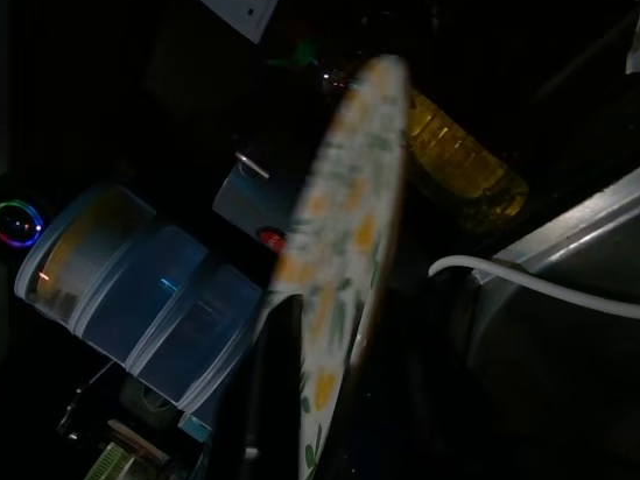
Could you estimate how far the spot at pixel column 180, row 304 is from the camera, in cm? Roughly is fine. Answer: ~66 cm
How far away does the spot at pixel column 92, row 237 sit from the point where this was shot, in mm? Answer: ~666 mm
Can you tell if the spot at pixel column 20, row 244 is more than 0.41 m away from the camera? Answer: Yes
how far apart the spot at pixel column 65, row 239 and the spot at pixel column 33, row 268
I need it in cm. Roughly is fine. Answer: ~6 cm
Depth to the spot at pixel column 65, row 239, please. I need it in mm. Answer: ~665 mm
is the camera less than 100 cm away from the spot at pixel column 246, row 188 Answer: Yes
